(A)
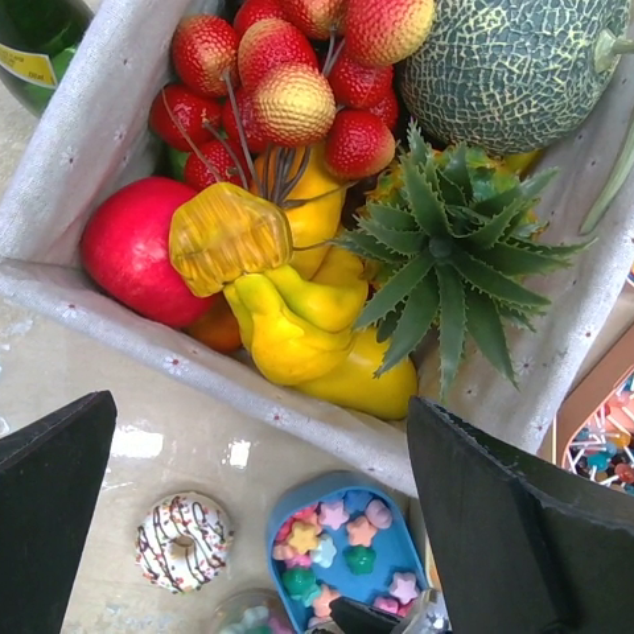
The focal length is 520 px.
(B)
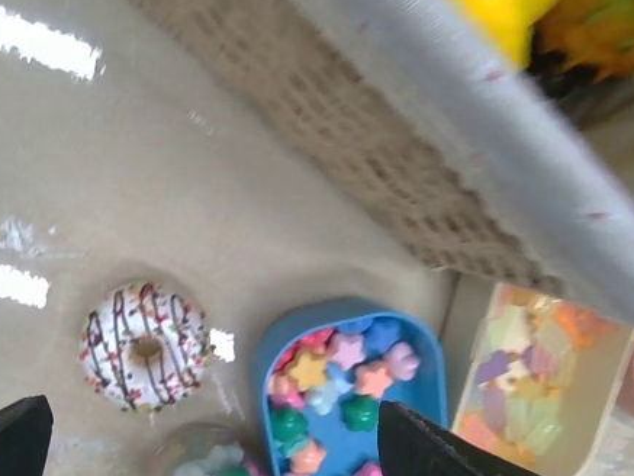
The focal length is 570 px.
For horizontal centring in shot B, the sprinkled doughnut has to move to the right.
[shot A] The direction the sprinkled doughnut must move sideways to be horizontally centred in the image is right.
